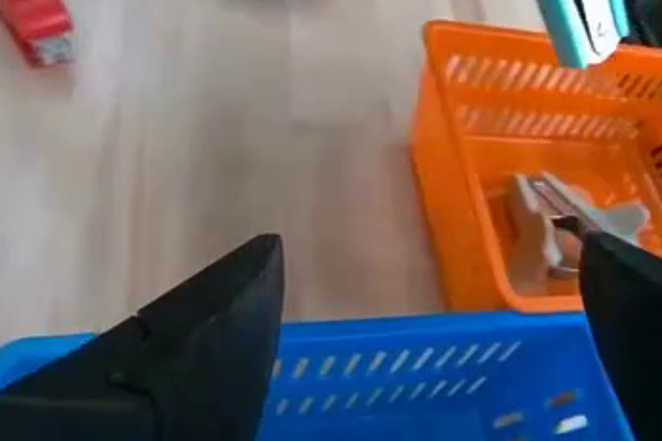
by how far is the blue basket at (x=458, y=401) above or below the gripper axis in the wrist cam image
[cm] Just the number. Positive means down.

9.1

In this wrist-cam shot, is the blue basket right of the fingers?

yes

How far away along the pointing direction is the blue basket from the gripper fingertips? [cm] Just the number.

6.4

